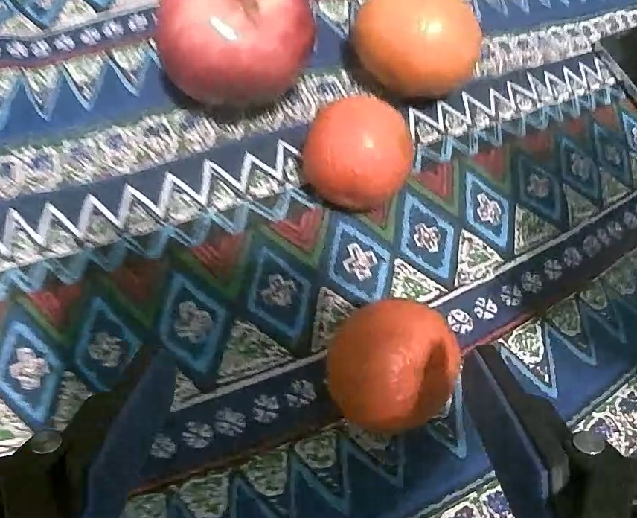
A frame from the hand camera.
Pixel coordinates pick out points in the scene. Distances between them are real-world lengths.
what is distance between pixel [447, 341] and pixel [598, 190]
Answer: 0.152 m.
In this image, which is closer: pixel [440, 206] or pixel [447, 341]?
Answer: Pixel [447, 341].
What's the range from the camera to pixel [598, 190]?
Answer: 0.219 m.
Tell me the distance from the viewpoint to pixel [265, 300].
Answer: 0.180 m.
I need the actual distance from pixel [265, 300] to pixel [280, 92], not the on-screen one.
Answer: 0.087 m.
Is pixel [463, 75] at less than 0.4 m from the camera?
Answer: Yep.
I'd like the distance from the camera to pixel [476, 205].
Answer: 0.207 m.
